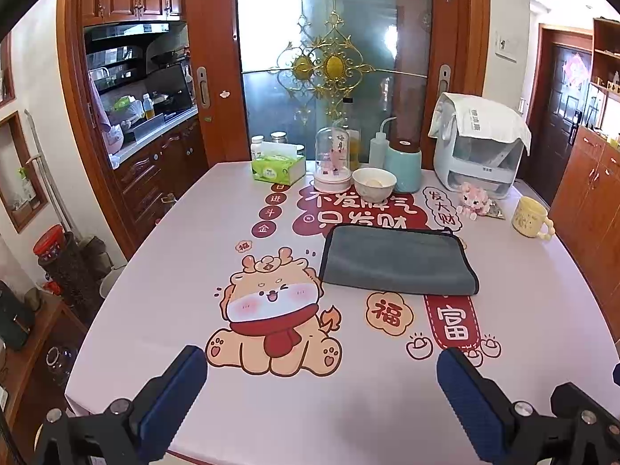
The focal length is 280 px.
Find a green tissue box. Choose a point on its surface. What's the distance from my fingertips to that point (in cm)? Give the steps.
Where the fingertips would meet: at (318, 342), depth ≈ 13.1 cm
Green tissue box: at (278, 167), depth ≈ 72.1 cm
Ahead = object depth - fingertip depth = 72.1 - 13.1 = 59.0 cm
Right of the fingertips ≈ -11.1 cm
Down from the fingertips ≈ -32.2 cm
Straight-line distance = √(ahead² + right² + down²) = √(59.0² + (-11.1)² + (-32.2)²) = 68.1 cm
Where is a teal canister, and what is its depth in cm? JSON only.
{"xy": [403, 165], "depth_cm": 66.4}
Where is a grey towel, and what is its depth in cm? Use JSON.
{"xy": [399, 259], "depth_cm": 51.8}
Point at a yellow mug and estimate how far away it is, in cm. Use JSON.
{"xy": [532, 219], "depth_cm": 55.2}
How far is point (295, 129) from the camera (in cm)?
85.0
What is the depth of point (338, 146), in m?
0.671
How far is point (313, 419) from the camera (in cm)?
32.2
